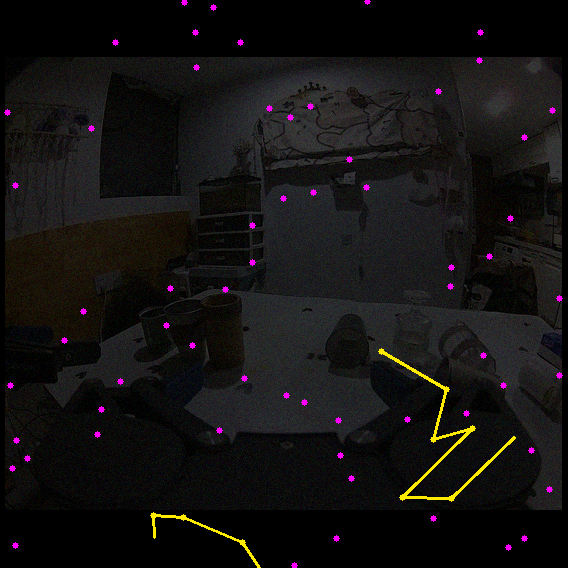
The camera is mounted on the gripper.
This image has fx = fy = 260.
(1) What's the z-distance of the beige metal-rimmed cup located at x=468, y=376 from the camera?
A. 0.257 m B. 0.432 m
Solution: A
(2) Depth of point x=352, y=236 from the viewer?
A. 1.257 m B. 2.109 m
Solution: A
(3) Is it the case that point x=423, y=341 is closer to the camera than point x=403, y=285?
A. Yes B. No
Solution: A
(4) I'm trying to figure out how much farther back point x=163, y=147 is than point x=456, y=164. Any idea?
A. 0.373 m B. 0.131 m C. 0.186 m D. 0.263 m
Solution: A
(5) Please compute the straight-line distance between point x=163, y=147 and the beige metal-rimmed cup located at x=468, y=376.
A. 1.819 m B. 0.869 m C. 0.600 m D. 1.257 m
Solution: A
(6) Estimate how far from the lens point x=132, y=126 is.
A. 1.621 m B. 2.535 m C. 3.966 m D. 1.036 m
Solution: D
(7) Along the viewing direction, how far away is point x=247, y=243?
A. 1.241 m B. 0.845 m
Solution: A
